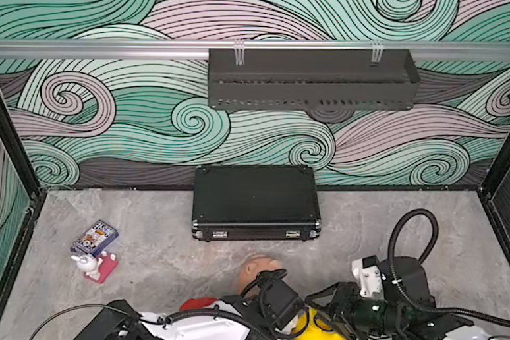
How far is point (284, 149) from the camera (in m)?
1.196
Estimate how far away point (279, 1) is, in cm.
91.6
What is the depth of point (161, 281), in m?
1.059
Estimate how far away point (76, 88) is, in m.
1.064
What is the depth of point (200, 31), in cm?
96.4
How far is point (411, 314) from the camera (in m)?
0.693
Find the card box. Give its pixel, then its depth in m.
(100, 234), 1.122 m
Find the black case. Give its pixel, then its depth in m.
(240, 202), 1.164 m
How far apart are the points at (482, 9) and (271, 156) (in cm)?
54.2
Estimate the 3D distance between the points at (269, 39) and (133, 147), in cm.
45.5
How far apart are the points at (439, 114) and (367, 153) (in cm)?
18.8
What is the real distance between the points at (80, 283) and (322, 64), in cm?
69.4
